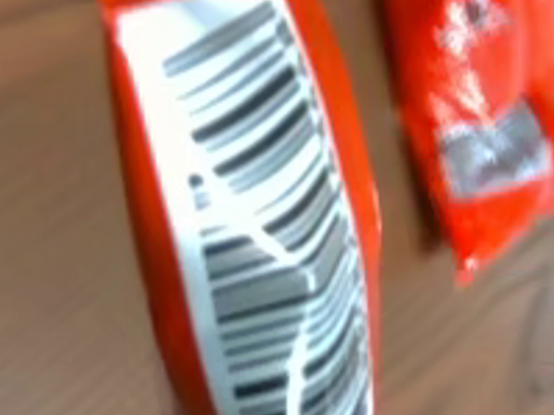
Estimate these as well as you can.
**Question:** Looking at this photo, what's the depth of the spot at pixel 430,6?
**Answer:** 31.7 centimetres

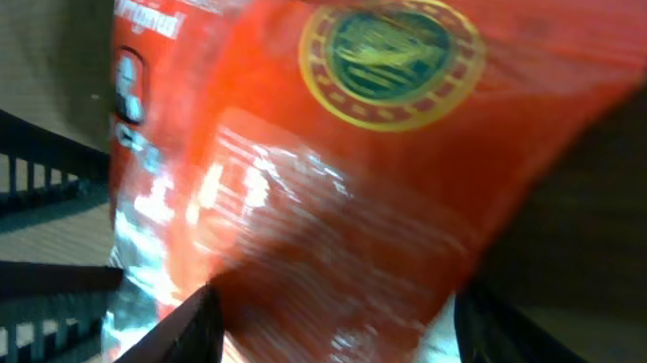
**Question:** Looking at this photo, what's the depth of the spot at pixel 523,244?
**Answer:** 9.1 centimetres

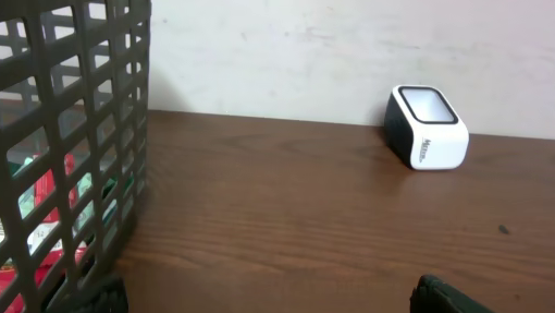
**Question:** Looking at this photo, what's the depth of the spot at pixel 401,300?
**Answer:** 30.4 centimetres

